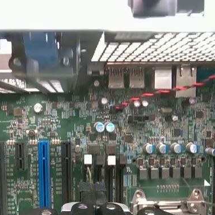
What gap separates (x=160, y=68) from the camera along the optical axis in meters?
0.187

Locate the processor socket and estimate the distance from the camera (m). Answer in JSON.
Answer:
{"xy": [170, 200], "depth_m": 0.218}

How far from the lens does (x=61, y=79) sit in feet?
0.338

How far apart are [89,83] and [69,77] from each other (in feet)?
0.345

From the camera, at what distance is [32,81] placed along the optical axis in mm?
111

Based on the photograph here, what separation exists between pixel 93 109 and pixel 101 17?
152 mm

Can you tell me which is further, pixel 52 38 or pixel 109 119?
pixel 109 119

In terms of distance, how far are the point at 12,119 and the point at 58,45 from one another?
0.127 meters

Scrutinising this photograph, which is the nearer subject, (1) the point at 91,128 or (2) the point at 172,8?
(2) the point at 172,8

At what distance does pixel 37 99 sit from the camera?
199 millimetres

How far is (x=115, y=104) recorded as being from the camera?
0.210m

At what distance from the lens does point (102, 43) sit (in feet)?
0.408

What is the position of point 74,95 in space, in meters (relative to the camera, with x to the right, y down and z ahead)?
(-0.030, -0.011, 0.204)

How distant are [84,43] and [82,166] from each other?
0.403 ft

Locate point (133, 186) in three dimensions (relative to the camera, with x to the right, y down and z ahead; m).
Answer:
(0.024, 0.075, 0.213)

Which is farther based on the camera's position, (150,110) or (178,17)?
(150,110)

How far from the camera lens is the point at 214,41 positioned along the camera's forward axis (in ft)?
0.425

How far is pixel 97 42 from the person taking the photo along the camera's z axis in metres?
0.122
